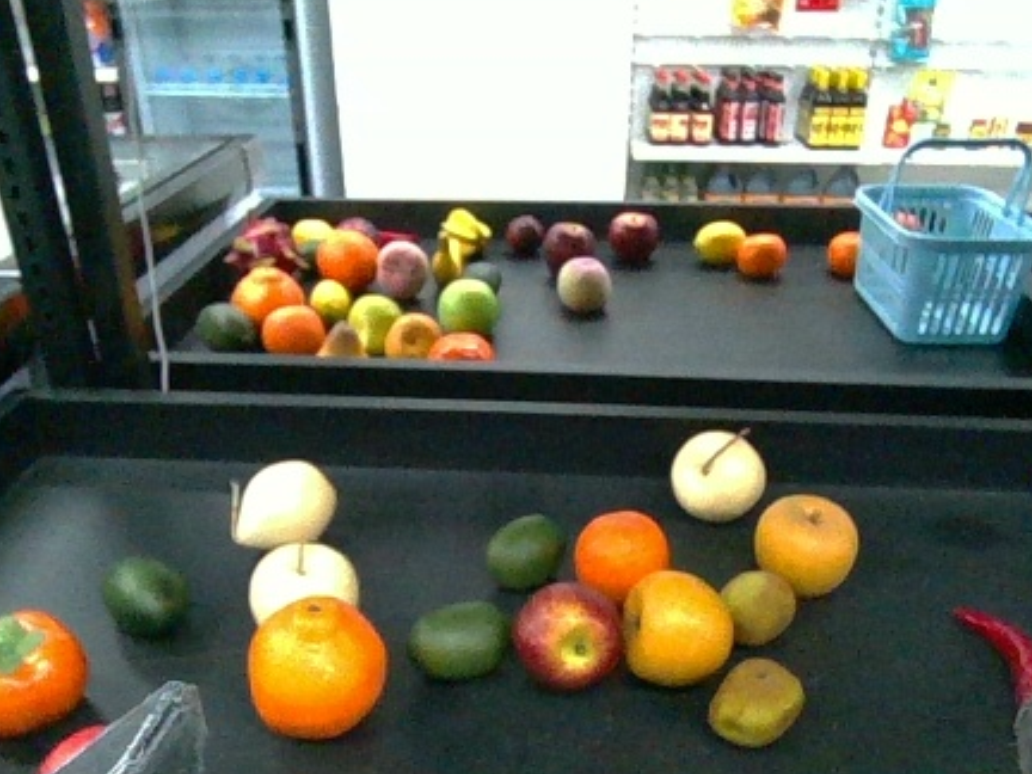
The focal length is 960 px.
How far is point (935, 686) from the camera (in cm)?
71.4
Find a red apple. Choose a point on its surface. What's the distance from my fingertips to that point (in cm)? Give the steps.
Where the fingertips would meet: pixel (600, 722), depth ~ 10.0 cm
Red apple: pixel (564, 634), depth ~ 67.7 cm
Ahead = object depth - fingertip depth = 67.7 - 10.0 = 57.7 cm
Right of the fingertips ~ 2.0 cm
Down from the fingertips ~ 6.7 cm
Total distance = sqrt(ahead**2 + right**2 + down**2) = sqrt(57.7**2 + 2.0**2 + 6.7**2) = 58.1 cm
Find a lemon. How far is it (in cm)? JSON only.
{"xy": [720, 240], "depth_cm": 172.7}
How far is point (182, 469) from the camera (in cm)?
98.6
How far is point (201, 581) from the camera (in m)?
0.819
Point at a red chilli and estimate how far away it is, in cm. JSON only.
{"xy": [980, 622], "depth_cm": 75.7}
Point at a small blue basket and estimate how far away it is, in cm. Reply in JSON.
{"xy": [942, 280], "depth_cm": 134.0}
